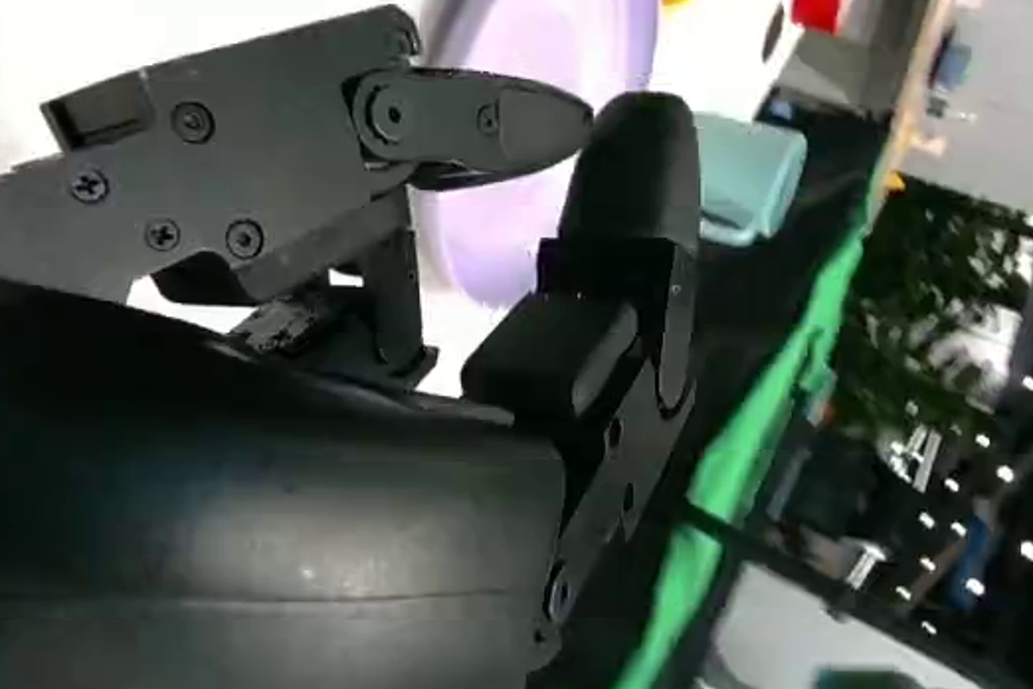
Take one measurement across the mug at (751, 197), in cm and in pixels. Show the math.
True size ≈ 8.9 cm
Edge pixels: (751, 123), (751, 242)
Size in the image = 242 − 123 = 119 px
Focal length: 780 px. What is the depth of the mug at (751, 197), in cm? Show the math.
Depth = focal length × true size / size in the image = 780 × 8.9 / 119 = 58.3 cm
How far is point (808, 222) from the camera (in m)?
1.12
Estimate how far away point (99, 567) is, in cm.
5.0
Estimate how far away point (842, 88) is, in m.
2.34
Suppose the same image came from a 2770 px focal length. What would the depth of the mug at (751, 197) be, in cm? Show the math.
Depth = focal length × true size / size in the image = 2770 × 8.9 / 119 = 207.2 cm
